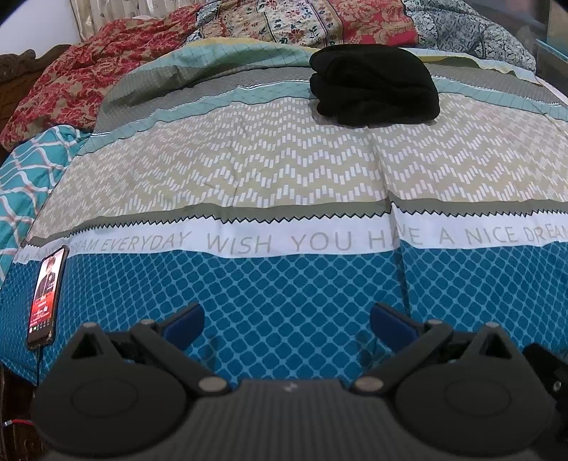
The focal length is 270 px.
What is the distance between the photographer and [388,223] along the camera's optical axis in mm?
233

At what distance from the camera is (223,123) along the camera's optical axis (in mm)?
397

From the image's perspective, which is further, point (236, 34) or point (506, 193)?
point (236, 34)

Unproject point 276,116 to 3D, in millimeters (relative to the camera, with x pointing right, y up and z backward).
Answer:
(-23, 202, -386)

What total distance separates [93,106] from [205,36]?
15.55 inches

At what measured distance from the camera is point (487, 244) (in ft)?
0.637

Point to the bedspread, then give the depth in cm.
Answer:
(284,277), 21.7 cm

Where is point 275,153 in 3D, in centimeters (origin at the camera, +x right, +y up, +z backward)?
(-2.0, 11.4, -32.4)

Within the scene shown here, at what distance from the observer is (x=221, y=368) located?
0.569ft

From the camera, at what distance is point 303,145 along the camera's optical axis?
0.328 metres

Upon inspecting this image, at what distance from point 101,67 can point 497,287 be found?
1093 mm

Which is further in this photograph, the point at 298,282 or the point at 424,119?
the point at 424,119

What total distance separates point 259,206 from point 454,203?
205 mm

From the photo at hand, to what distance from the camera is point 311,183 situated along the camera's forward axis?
0.938 ft

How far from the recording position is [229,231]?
25.6cm

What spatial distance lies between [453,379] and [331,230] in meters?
0.193

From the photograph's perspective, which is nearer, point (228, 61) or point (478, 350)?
point (478, 350)

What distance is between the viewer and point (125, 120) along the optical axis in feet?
1.785
